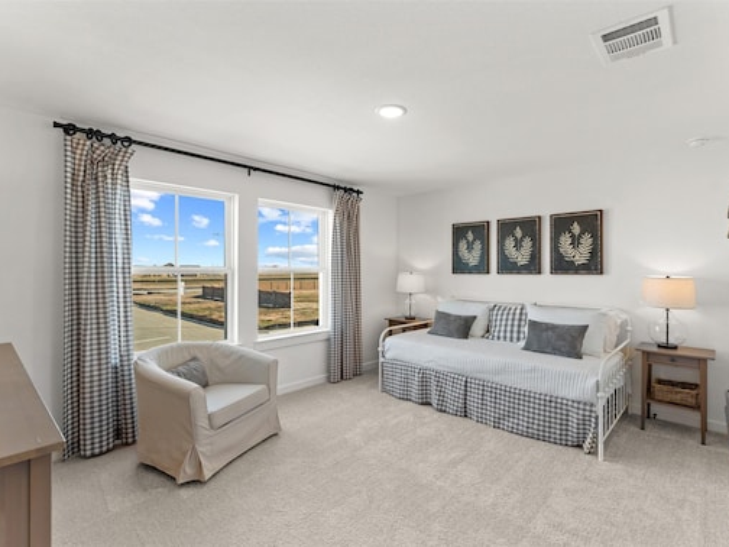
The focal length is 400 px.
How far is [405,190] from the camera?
5.13 metres

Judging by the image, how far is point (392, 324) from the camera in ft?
16.8

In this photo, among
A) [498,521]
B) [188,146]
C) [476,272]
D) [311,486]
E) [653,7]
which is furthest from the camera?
[476,272]

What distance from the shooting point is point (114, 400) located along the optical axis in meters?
3.09

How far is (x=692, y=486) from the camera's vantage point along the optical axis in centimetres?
229

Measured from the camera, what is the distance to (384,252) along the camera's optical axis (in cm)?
541

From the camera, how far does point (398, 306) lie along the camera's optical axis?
5.59 m

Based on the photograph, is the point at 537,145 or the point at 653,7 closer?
the point at 653,7

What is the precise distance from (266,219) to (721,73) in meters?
3.76

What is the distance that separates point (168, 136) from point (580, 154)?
353 cm

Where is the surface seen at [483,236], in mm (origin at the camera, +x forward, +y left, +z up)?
(4631, -1434, 438)

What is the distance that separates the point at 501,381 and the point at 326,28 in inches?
112

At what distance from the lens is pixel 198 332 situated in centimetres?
379

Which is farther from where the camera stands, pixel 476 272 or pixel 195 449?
pixel 476 272

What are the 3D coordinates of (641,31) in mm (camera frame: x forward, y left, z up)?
(1664, -1224, 1067)

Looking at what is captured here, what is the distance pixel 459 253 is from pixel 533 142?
1.91m

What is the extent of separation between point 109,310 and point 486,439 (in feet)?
9.91

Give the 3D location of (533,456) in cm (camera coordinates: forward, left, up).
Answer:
(278, -122, -132)

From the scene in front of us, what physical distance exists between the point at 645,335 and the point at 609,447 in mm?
1213

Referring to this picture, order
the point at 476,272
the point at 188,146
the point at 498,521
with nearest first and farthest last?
the point at 498,521 → the point at 188,146 → the point at 476,272

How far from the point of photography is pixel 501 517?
211 cm

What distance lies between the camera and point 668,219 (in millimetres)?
3315

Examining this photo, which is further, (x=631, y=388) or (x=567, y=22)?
(x=631, y=388)
